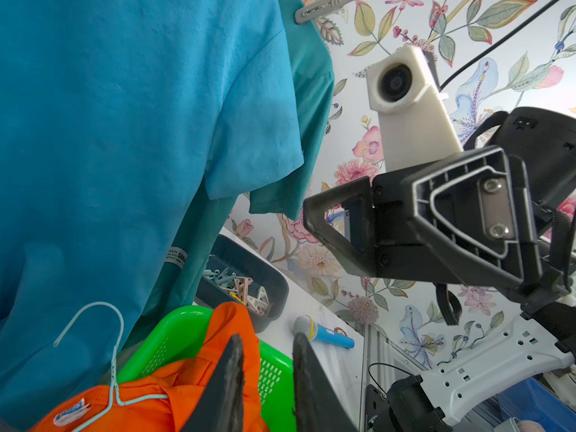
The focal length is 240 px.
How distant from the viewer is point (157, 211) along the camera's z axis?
269mm

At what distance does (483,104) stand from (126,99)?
706 mm

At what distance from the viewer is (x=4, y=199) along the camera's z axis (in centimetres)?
21.5

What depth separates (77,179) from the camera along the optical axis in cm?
23.7

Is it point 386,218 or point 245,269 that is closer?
point 386,218

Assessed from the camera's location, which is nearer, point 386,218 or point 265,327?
point 386,218

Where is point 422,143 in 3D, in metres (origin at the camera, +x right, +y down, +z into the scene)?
(0.085, -0.043, 0.161)

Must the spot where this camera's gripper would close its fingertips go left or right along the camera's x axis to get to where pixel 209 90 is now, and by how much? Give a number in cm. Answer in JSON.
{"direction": "left", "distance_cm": 7.0}

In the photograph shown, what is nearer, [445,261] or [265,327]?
[445,261]

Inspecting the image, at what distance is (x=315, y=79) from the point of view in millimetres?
309

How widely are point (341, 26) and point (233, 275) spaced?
653 millimetres

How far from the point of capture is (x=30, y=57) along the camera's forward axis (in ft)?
0.57

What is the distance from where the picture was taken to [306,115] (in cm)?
32.0

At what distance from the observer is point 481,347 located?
416 mm

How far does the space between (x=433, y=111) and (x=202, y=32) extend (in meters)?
0.19

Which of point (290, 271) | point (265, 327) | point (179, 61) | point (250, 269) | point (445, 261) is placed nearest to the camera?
point (445, 261)

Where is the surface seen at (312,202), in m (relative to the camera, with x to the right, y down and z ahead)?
(0.012, -0.007, 0.122)

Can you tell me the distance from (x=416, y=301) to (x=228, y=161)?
2.257ft

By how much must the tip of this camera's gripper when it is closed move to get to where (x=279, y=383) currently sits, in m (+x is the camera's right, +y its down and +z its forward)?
(-0.009, 0.202, 0.298)

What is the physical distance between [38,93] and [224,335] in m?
0.34

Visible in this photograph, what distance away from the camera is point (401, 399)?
439mm

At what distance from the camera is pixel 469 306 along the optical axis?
68.6 cm

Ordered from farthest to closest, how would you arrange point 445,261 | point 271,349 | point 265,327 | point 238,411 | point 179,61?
1. point 265,327
2. point 271,349
3. point 179,61
4. point 445,261
5. point 238,411

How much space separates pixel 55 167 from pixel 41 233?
100 mm

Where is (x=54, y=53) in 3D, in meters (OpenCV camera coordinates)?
(-0.189, -0.123, 0.178)

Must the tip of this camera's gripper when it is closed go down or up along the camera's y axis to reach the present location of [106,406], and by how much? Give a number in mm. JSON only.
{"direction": "down", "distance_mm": 129}

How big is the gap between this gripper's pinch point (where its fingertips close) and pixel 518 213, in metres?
0.13
